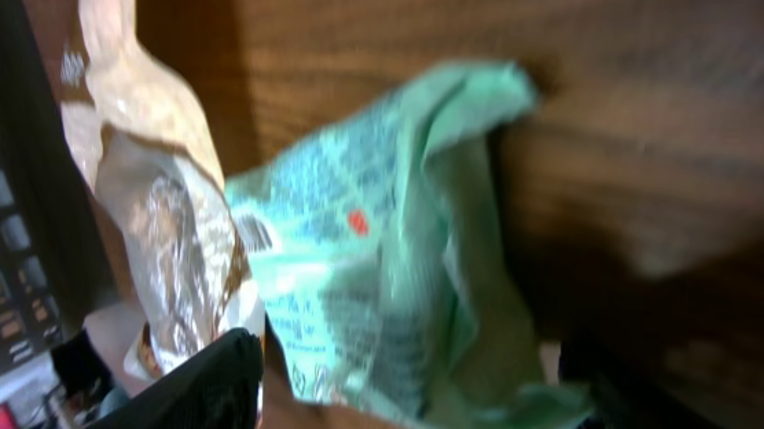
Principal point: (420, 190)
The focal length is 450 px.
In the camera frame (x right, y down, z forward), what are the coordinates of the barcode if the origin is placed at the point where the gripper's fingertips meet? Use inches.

(-2.1, -0.9, 1.7)

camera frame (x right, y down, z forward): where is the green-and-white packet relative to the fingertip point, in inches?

(-0.5, -1.2, 0.4)

